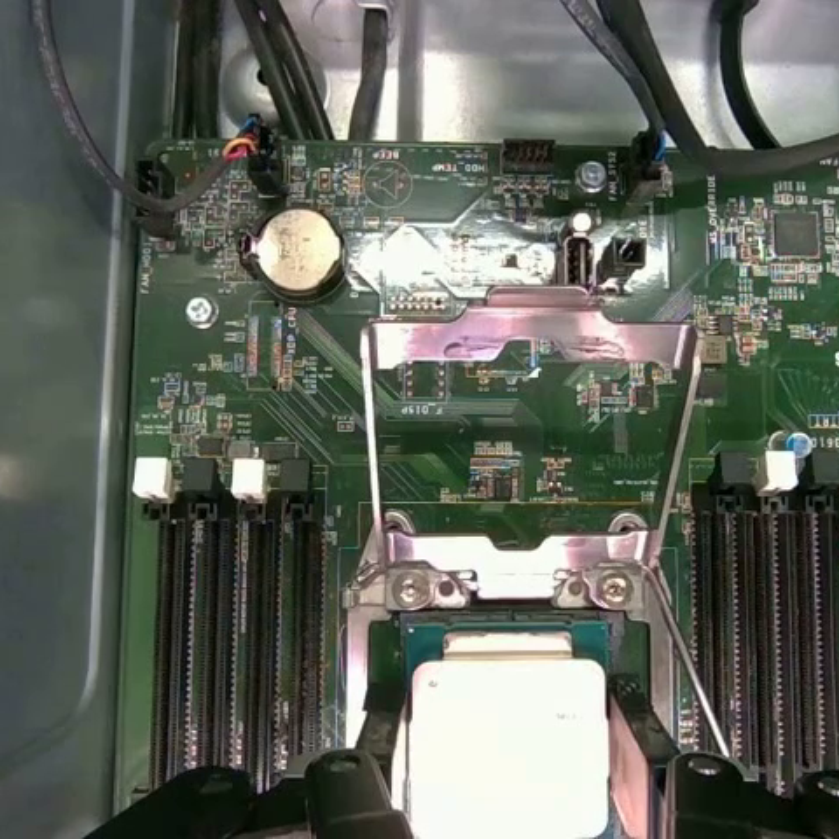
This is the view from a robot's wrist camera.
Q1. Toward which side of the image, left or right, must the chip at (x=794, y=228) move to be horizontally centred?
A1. Left.

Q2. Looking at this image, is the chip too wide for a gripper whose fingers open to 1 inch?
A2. Nope.

